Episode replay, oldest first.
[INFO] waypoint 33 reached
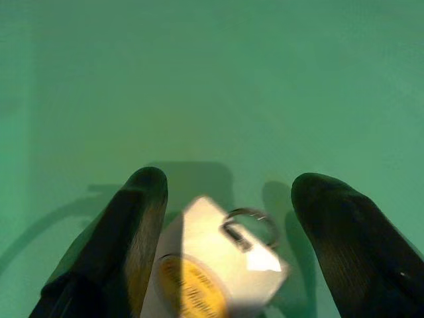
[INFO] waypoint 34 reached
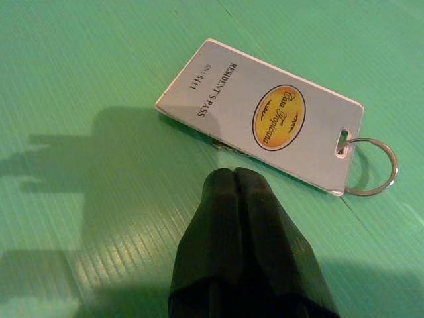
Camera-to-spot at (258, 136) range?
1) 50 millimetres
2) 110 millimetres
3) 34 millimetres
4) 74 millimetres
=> 2
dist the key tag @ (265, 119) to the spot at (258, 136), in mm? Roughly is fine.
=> 9 millimetres
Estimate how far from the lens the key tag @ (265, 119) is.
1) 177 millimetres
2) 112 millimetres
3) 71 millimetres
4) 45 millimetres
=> 2
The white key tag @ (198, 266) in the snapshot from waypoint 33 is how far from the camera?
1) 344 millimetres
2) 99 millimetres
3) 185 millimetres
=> 2
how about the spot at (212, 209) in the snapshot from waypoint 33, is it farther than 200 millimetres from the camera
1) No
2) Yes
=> 1
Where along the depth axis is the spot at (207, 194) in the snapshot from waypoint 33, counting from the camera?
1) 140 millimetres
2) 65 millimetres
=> 1
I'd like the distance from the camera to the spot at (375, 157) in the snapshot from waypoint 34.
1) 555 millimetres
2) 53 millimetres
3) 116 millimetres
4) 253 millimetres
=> 3
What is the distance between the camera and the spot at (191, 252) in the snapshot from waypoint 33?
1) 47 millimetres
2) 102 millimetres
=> 2
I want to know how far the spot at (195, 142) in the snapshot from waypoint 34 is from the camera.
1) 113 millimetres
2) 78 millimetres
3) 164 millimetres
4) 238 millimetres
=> 1
